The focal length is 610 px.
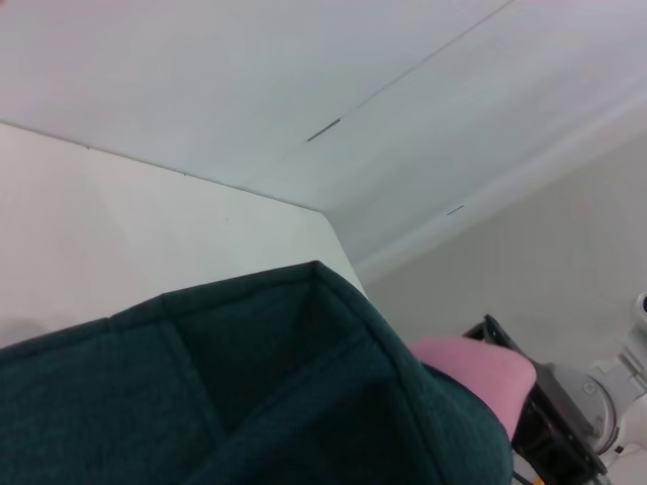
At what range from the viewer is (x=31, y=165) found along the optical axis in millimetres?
426

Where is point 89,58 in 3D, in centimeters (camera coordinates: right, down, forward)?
(-14.6, -12.0, 39.8)

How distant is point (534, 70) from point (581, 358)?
991 mm

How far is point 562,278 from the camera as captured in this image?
1535 mm

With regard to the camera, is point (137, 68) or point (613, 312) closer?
point (137, 68)

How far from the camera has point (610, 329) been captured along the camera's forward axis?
1511 mm

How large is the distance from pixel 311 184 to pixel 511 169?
0.55 meters

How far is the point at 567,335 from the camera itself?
1540 millimetres

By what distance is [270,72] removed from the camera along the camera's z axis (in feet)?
1.67

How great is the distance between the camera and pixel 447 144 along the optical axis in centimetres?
88.2

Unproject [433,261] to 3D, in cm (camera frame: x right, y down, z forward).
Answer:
(30.7, 4.1, 162.7)

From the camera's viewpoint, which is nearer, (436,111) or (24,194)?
(24,194)

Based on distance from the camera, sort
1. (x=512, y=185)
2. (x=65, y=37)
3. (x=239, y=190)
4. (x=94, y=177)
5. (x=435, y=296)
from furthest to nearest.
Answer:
(x=435, y=296) > (x=512, y=185) > (x=239, y=190) > (x=94, y=177) > (x=65, y=37)

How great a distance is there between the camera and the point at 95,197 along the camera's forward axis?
0.47 m

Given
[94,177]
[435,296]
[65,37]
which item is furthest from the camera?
[435,296]

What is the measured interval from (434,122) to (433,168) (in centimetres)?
18.6

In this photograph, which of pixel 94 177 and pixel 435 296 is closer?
pixel 94 177

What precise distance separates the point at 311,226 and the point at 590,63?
1.433 ft

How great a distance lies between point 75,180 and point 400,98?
35.7 centimetres

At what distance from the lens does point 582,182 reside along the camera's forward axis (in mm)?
1508

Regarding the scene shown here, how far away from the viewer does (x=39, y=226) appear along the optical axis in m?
0.40

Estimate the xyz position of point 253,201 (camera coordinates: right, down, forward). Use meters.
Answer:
(-0.077, -0.054, 0.741)

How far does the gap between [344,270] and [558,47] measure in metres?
0.41
